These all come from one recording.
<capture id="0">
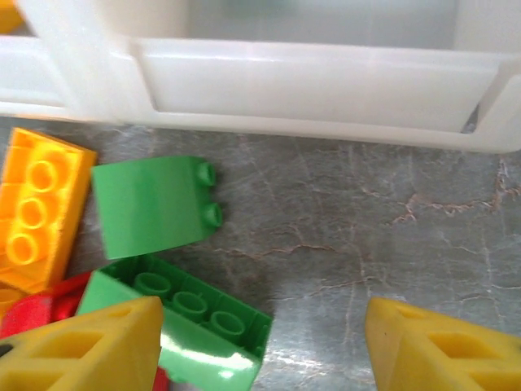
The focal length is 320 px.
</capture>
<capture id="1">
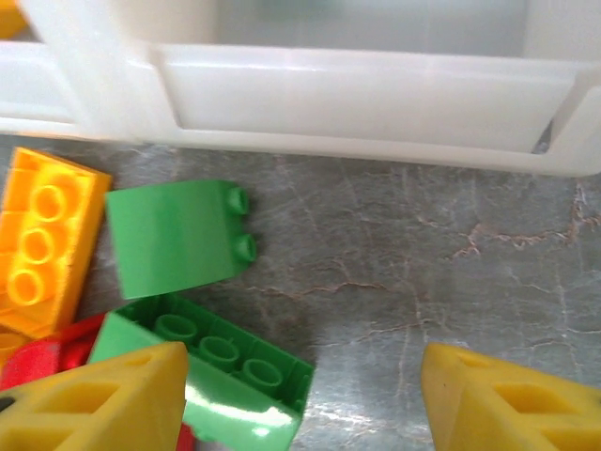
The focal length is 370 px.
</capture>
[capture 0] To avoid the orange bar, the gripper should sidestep right.
